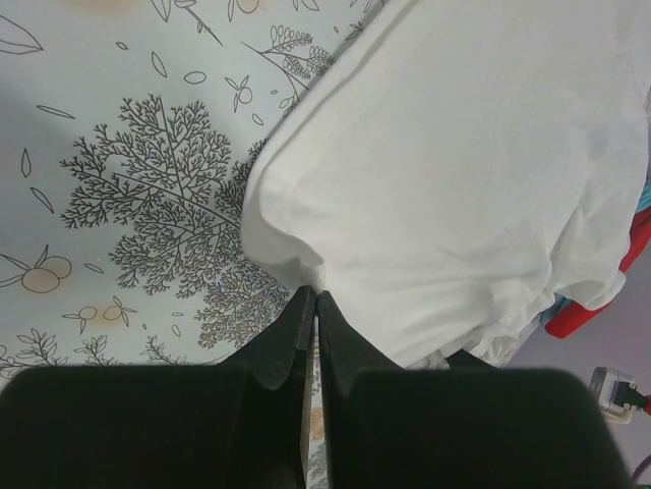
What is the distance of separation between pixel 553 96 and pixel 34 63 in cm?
31.0

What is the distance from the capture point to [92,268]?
0.140 metres

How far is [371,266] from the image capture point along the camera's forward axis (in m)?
0.238

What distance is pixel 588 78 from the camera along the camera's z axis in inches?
11.87

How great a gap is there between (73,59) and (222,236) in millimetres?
83

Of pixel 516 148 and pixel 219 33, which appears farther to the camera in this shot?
pixel 516 148

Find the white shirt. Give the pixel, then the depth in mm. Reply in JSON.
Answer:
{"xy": [458, 173], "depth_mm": 255}

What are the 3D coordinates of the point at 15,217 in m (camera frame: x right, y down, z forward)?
(-0.089, -0.009, 0.116)

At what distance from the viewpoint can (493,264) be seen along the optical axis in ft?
1.158

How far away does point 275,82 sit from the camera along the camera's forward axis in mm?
148

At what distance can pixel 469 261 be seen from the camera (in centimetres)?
32.0

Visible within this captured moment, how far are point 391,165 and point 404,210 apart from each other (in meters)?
0.035

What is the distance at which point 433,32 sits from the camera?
7.23 inches

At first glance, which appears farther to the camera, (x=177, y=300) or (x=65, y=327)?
(x=177, y=300)

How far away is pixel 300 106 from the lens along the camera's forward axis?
15.9 centimetres

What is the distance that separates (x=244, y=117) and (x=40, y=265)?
0.279 ft

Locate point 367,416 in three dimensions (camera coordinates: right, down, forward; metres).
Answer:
(0.004, 0.013, 0.030)

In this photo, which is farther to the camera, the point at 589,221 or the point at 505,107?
the point at 589,221
